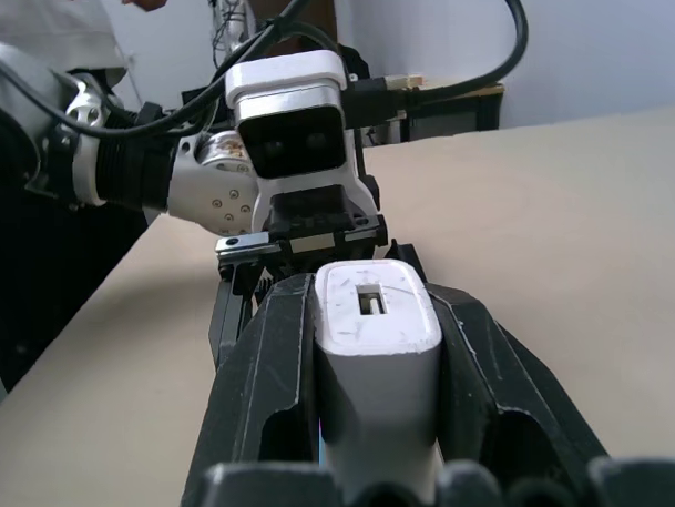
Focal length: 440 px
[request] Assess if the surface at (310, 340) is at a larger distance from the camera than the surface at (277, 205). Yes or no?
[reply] No
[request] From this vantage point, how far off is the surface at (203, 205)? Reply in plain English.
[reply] Roughly 26.5 cm.
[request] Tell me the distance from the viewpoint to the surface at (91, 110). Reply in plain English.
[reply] The camera is 24.5 cm from the surface at (91, 110).
